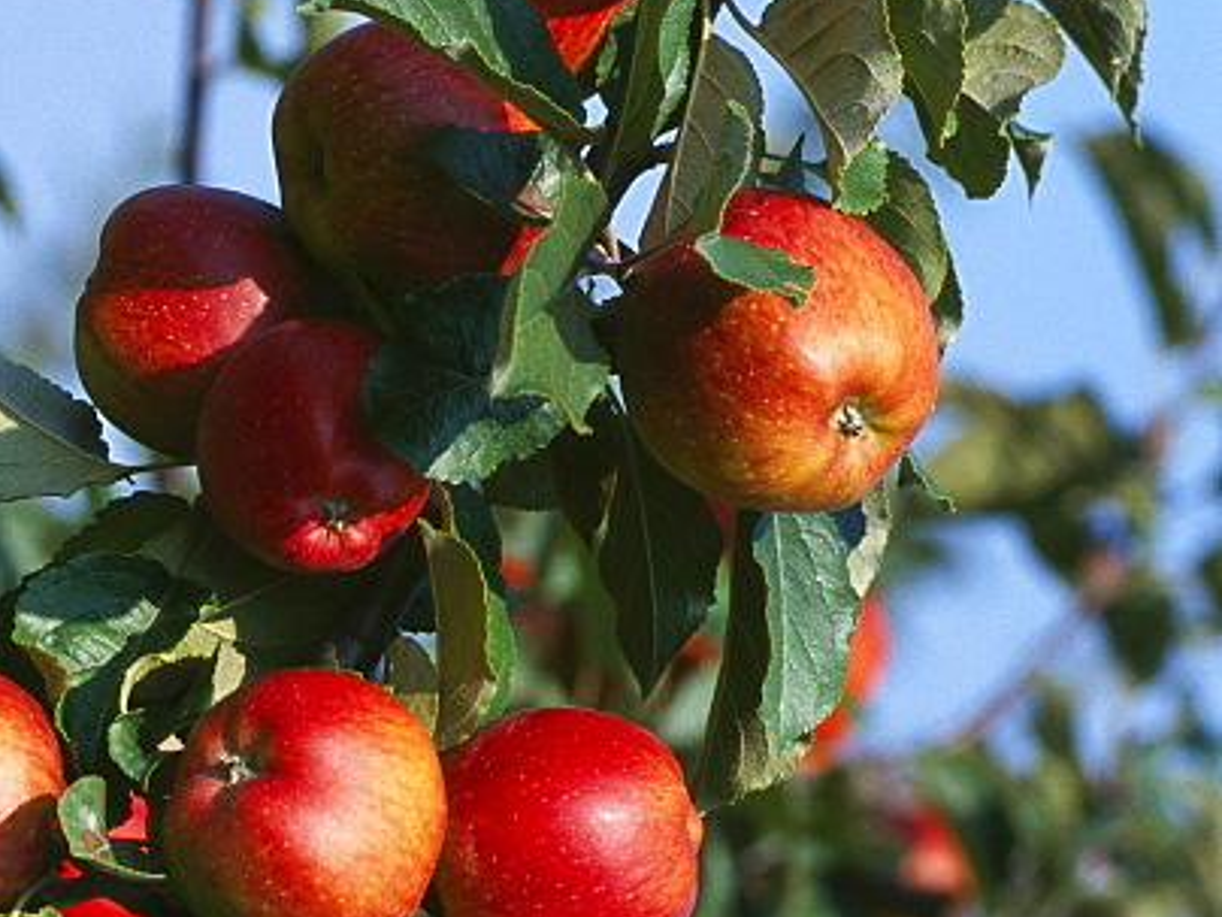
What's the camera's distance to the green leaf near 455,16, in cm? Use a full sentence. The z-distance from the camera to the green leaf near 455,16 is 87.6 cm.
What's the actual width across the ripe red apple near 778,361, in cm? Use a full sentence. The span of the ripe red apple near 778,361 from edge to edge is 7.3 cm.
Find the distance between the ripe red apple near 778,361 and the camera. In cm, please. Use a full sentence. The depth of the ripe red apple near 778,361 is 88.8 cm.
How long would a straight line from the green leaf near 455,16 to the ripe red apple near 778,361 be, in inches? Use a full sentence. Going straight from the green leaf near 455,16 to the ripe red apple near 778,361 covers 4.1 in.
